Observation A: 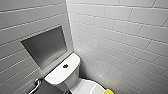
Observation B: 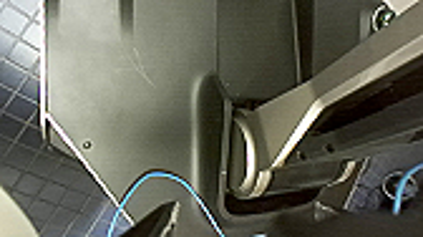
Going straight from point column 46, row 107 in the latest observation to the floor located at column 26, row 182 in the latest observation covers 39.5 centimeters.
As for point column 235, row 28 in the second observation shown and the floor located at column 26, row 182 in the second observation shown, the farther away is the floor located at column 26, row 182 in the second observation shown.
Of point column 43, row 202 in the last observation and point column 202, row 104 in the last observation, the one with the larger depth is point column 43, row 202 in the last observation.
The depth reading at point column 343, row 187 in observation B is 45.9 centimeters.
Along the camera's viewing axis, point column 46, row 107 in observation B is 26.7 centimeters out.
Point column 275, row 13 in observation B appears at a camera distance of 43.2 centimeters.
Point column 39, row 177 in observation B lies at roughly 54.2 centimeters from the camera.
